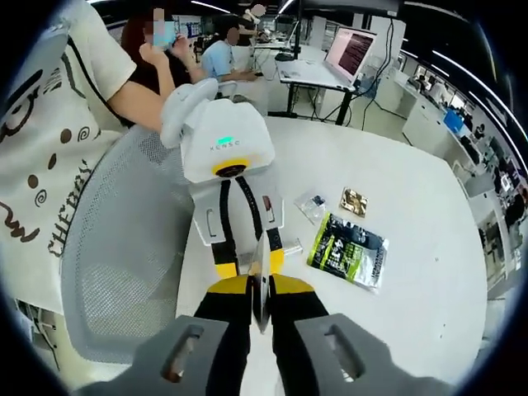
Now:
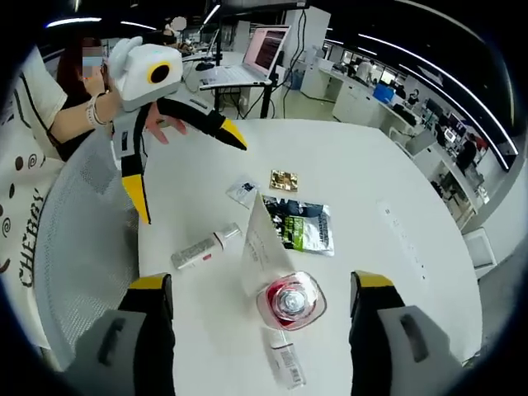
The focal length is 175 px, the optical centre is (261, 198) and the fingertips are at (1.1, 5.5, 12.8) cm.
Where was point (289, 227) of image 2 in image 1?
[348, 255]
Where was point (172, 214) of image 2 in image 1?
[235, 211]
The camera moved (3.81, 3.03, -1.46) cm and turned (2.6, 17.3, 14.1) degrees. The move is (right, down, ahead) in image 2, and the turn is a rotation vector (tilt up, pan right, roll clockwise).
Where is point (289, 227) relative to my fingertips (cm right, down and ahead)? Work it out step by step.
In image 1: (348, 255)
Lens distortion: too large to triangulate
Depth ≈ 32.3 cm
Right of the camera ≈ 5.4 cm
Down from the camera ≈ 5.5 cm
From the fingertips = (right, down, depth) - fingertips = (5.4, 5.5, 32.3) - (1.1, 5.5, 12.8) = (4.3, 0.0, 19.5) cm
If I closed now, would that point be between the fingertips? no
